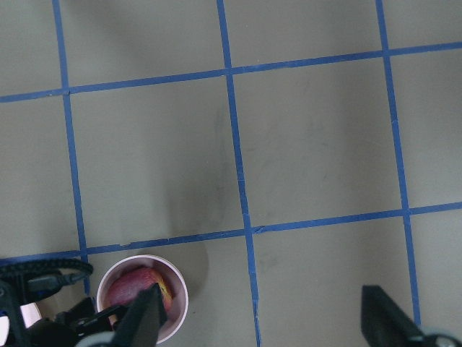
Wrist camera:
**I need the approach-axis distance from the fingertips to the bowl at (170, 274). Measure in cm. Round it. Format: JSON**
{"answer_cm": 30}

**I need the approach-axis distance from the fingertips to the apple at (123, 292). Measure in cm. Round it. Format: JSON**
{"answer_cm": 28}

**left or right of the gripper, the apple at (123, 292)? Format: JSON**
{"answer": "left"}

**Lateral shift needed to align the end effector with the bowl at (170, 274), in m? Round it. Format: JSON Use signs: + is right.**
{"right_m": -0.10}

